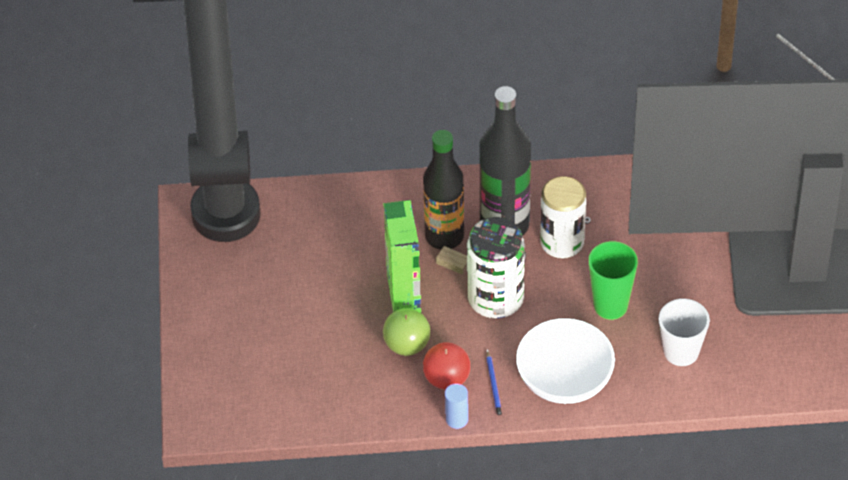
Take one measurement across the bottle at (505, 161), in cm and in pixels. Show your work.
Actual span: about 7.5 cm
Edges: (479, 161), (530, 161)
Span in pixels = 530 - 479 = 51 px
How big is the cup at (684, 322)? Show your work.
Actual span: about 9.7 cm
Edges: (684, 299), (684, 365)
Span in pixels = 365 - 299 = 66 px
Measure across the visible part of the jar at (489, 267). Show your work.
Actual span: about 8.0 cm
Edges: (468, 267), (523, 267)
Span in pixels = 523 - 468 = 55 px
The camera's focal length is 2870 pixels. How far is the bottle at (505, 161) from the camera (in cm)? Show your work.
Distance = focal length * actual span / span in pixels = 2870 * 7.5 / 51 = 422.1 cm
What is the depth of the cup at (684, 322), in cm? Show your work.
Distance = focal length * actual span / span in pixels = 2870 * 9.7 / 66 = 421.8 cm
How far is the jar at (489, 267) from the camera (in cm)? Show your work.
Distance = focal length * actual span / span in pixels = 2870 * 8.0 / 55 = 417.5 cm
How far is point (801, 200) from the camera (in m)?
4.11
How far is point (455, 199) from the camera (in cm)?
423.7
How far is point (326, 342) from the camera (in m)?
4.23
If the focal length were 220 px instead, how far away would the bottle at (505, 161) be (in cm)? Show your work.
Distance = focal length * actual span / span in pixels = 220 * 7.5 / 51 = 32.4 cm
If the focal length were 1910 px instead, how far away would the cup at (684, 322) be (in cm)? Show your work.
Distance = focal length * actual span / span in pixels = 1910 * 9.7 / 66 = 280.7 cm
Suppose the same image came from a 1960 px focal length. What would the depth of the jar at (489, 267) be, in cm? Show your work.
Distance = focal length * actual span / span in pixels = 1960 * 8.0 / 55 = 285.1 cm
